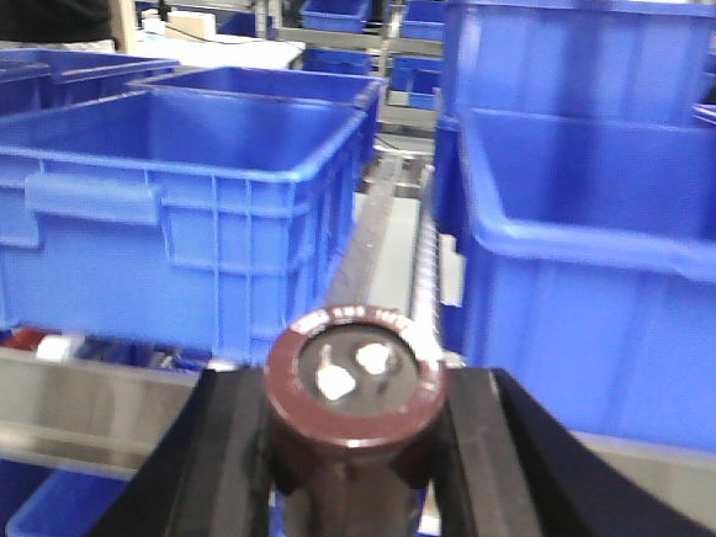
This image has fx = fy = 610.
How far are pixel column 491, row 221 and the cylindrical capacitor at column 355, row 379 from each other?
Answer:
12.4 inches
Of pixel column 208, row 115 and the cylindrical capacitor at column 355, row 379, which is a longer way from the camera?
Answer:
Pixel column 208, row 115
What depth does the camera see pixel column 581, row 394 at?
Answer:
17.3 inches
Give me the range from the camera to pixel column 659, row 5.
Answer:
28.3 inches
